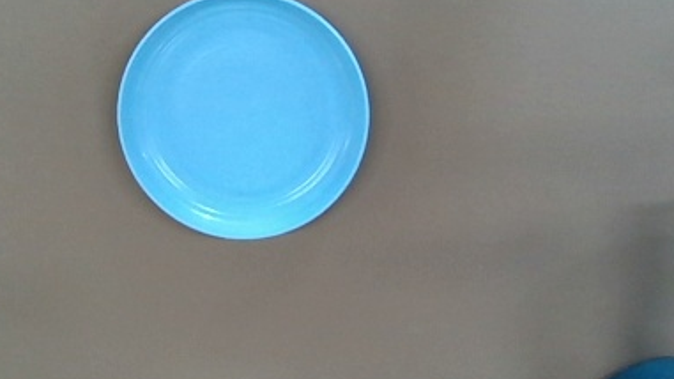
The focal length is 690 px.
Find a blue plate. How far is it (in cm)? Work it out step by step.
Location: (243, 94)
Endpoints: (119, 114), (368, 114)
Size in the image = 368 - 119 = 249 px
Real size ≈ 20.0 cm
Depth = focal length * real size / size in the image = 690 * 20.0 / 249 = 55.4 cm
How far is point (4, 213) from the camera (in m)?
0.59
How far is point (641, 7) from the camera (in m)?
0.54
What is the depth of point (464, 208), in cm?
58.6
